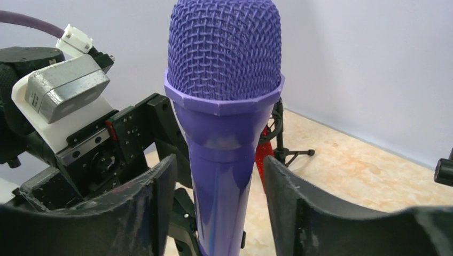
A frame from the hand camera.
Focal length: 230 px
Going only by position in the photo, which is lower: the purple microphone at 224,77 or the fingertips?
The fingertips
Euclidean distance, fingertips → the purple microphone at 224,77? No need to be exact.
About 3 inches
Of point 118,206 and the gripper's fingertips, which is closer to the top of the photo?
The gripper's fingertips
